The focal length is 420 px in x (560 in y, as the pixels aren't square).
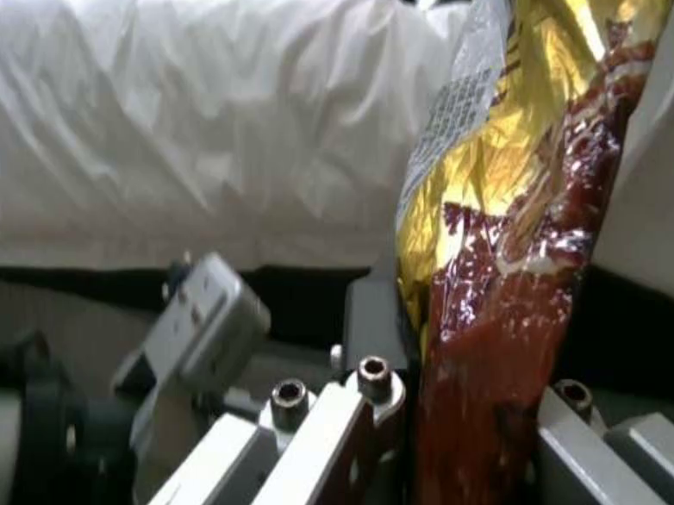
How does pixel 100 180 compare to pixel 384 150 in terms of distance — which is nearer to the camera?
pixel 384 150

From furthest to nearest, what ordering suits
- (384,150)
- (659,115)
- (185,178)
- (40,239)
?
1. (40,239)
2. (185,178)
3. (384,150)
4. (659,115)

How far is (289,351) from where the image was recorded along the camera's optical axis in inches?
24.10

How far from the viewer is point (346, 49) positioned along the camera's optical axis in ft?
1.655

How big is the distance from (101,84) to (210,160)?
16.8cm

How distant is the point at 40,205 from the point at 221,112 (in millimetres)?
330

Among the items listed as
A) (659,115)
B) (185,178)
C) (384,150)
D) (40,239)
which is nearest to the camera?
(659,115)

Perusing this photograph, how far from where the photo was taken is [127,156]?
0.584 meters

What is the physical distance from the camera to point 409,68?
0.472 metres

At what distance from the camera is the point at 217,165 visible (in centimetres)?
55.5

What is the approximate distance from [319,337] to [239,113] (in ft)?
0.833

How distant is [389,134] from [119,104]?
1.186ft

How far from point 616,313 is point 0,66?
0.846 m

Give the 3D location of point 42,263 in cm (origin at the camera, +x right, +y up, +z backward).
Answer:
(-49.5, -1.4, -73.9)

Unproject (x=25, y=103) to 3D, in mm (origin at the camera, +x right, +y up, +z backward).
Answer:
(-424, 152, -604)

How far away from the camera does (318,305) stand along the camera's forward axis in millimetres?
596

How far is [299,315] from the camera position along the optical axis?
0.610 metres

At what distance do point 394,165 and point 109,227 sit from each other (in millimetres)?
443

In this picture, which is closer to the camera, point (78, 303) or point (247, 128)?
point (247, 128)

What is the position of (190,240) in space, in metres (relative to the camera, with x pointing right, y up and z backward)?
(-0.205, 0.012, -0.606)

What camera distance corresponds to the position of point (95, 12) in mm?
571

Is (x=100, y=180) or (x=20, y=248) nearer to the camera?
(x=100, y=180)

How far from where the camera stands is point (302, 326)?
613 millimetres
